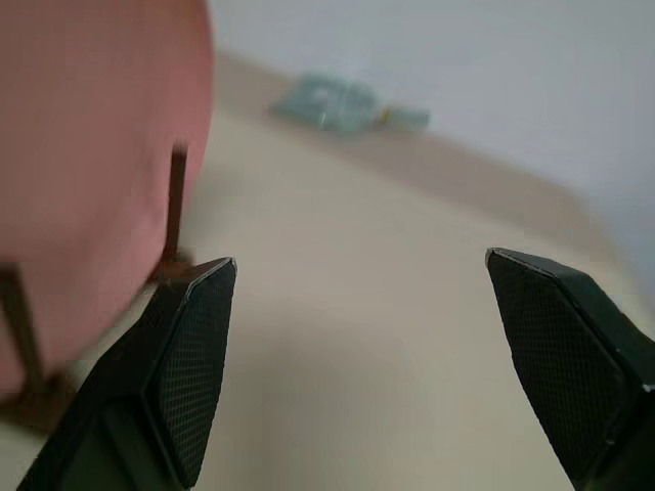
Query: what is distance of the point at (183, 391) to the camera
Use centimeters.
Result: 6.7 cm
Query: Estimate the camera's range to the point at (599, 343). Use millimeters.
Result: 62 mm
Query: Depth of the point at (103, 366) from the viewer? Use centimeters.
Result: 6.0 cm
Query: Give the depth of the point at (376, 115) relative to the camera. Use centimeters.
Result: 58.9 cm
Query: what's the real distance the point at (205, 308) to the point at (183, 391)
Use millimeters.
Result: 17 mm
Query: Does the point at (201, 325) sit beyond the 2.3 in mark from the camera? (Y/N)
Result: Y
